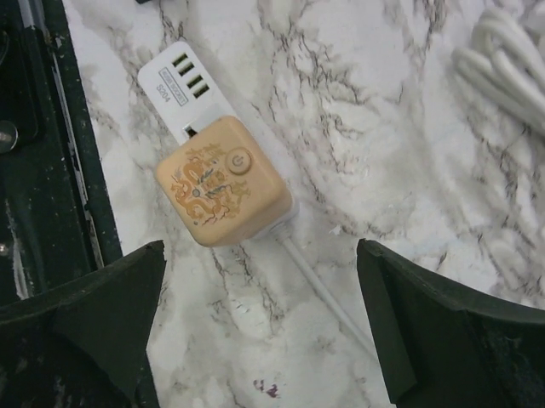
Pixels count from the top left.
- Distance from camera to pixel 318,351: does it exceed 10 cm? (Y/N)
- Y
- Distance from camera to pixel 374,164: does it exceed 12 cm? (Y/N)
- Y
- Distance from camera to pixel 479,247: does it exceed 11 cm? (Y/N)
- Y
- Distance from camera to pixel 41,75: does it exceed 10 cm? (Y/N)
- Y
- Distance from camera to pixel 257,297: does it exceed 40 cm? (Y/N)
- N
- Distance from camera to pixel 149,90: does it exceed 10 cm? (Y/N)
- Y
